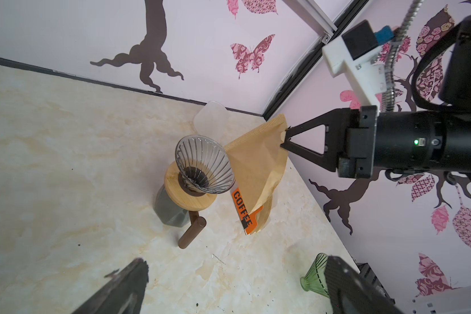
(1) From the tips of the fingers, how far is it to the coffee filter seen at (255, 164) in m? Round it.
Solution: It's 0.19 m.
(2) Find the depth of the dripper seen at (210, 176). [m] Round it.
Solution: Roughly 0.35 m.
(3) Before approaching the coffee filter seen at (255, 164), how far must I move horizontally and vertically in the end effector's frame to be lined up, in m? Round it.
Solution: Move 0.03 m right and 0.04 m down.
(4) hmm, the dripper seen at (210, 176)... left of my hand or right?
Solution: I'd say left.
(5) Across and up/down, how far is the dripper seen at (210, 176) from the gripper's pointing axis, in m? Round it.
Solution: It's 0.04 m left and 0.09 m down in the gripper's frame.
